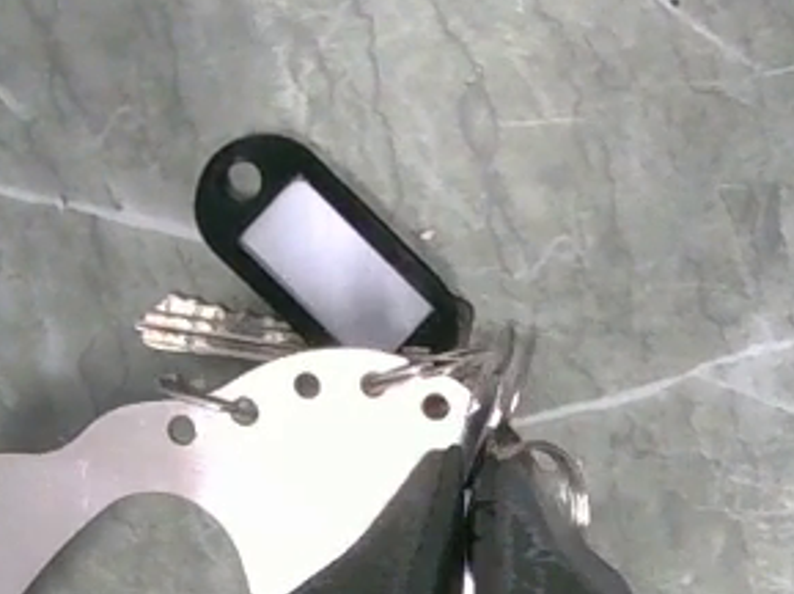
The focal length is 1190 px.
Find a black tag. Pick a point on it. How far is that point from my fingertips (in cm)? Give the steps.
Where the fingertips would meet: pixel (473, 477), depth ~ 14.9 cm
Black tag: pixel (295, 232), depth ~ 18.7 cm
Ahead = object depth - fingertip depth = 18.7 - 14.9 = 3.8 cm
Right of the fingertips ~ -3.0 cm
Down from the fingertips ~ -3.4 cm
Distance = sqrt(ahead**2 + right**2 + down**2) = sqrt(3.8**2 + (-3.0)**2 + (-3.4)**2) = 5.9 cm
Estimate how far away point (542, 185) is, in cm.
18.9
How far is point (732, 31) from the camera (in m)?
0.19
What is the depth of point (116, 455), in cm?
18.6
